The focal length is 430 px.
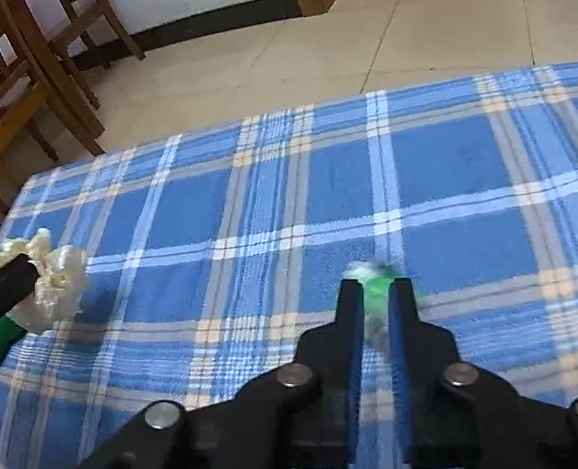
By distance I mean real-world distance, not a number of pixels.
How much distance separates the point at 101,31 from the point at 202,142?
230.6cm

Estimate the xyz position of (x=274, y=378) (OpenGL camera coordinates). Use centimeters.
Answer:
(-0.4, -2.8, -8.2)

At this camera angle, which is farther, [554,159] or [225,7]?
[225,7]

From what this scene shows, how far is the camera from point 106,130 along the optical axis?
5.640 feet

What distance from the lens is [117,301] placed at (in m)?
0.231

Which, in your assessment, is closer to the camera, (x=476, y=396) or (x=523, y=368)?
(x=476, y=396)

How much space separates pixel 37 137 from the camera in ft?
5.361

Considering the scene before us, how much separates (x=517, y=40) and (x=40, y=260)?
1341 millimetres

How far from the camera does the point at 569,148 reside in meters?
0.172

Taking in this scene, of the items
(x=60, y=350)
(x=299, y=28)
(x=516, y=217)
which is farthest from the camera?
(x=299, y=28)

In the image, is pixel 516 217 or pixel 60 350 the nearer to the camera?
pixel 516 217

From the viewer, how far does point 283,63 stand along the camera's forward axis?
1469mm

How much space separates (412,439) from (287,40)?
170.6 cm

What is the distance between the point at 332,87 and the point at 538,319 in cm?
122.6

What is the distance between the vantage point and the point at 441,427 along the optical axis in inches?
2.75

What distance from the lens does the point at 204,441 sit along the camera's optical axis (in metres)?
0.074

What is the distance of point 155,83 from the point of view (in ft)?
5.918

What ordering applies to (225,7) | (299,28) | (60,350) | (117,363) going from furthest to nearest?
(225,7) → (299,28) → (60,350) → (117,363)

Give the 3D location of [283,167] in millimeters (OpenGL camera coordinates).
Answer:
(-4, 37, -241)

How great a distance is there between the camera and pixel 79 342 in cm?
22.4

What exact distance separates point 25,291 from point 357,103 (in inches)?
8.41

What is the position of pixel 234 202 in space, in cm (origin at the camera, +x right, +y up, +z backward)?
(-3.1, 1.7, -24.0)

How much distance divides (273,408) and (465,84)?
0.720 ft
